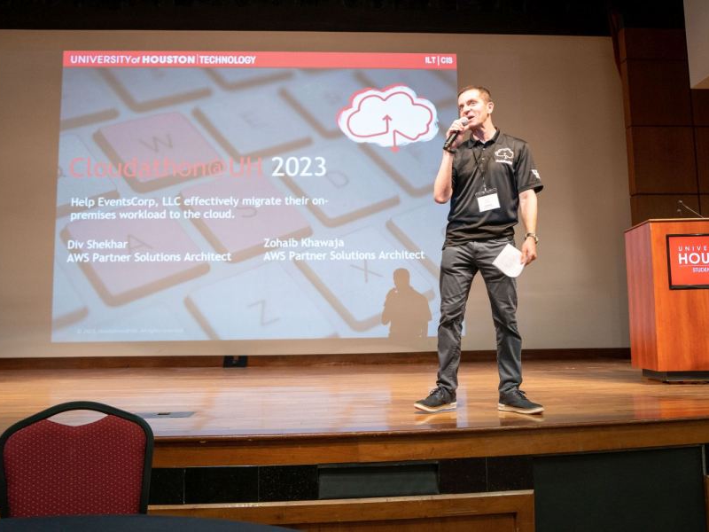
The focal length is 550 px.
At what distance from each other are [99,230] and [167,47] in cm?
182

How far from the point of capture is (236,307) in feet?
16.3

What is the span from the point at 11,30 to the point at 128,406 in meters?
4.26

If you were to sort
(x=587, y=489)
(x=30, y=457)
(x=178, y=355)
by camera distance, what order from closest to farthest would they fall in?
(x=30, y=457)
(x=587, y=489)
(x=178, y=355)

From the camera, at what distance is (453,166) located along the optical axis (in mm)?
2428

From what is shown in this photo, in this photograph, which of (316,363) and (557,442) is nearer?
(557,442)

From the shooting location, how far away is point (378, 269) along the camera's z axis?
4.99 meters

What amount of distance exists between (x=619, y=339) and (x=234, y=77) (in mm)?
4379

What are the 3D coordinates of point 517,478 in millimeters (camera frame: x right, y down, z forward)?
(571, 745, 1941)

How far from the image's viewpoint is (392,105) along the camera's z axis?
508cm

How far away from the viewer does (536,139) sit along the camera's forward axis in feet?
17.7

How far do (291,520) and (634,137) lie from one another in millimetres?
4972

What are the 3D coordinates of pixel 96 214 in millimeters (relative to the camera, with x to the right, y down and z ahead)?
(-2278, -457, 4905)

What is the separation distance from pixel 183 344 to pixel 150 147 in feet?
5.89

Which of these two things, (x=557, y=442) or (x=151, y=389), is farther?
(x=151, y=389)

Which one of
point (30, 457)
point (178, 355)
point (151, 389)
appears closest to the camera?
point (30, 457)

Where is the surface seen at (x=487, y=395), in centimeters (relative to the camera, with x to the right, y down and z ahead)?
(69, 67, 285)

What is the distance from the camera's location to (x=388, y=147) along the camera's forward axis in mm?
5068

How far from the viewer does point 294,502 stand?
1835 mm

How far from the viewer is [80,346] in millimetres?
4914

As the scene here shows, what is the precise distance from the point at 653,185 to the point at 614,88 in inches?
41.7

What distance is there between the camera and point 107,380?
3.98 metres

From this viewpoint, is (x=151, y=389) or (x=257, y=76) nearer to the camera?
(x=151, y=389)
